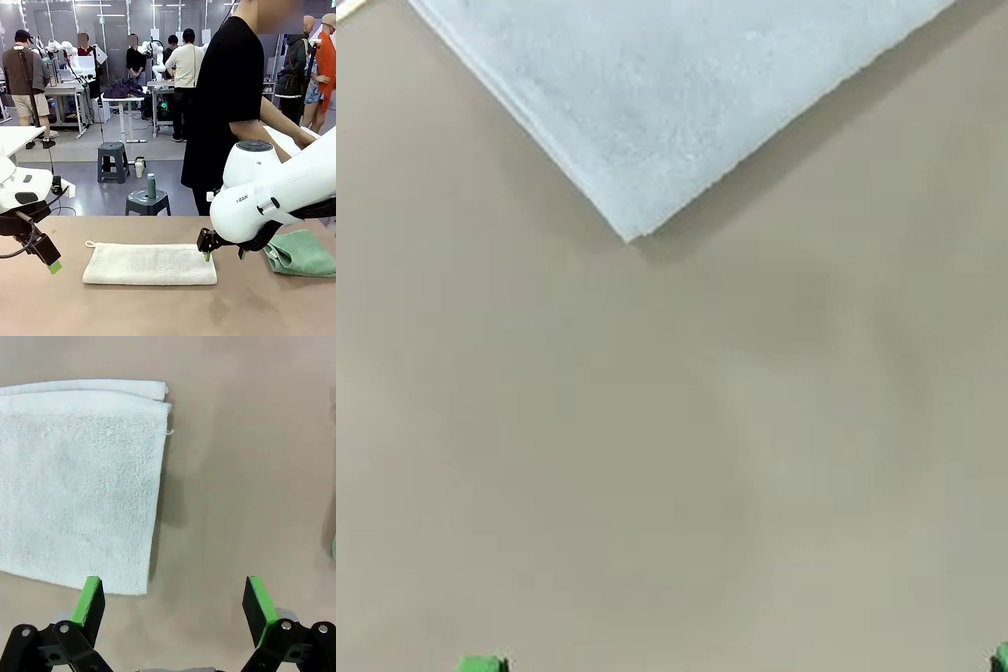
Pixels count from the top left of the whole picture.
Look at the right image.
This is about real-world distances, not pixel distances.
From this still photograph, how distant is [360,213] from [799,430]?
18.7 cm

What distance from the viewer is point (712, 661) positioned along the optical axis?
0.304 metres

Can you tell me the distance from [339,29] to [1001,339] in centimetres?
28.7

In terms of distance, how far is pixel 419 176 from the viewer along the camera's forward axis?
312mm

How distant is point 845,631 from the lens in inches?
11.81

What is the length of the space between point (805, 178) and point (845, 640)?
17.3 centimetres

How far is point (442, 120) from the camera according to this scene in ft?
1.021

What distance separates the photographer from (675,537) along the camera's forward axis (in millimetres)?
305

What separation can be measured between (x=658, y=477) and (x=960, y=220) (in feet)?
0.475

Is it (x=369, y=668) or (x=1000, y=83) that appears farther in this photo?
(x=369, y=668)

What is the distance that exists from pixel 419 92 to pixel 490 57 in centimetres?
3.1

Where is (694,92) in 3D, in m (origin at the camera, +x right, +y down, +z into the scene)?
(0.007, -0.090, 0.303)

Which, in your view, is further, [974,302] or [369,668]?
[369,668]

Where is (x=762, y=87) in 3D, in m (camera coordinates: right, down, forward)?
(0.031, -0.092, 0.301)

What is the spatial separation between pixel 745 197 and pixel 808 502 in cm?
11.3

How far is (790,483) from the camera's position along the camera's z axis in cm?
30.1

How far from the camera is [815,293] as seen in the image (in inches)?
11.82

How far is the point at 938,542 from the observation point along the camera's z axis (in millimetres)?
297

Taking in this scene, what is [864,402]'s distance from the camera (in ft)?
0.981

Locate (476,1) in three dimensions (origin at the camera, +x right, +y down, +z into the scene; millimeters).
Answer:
(-77, -131, 310)
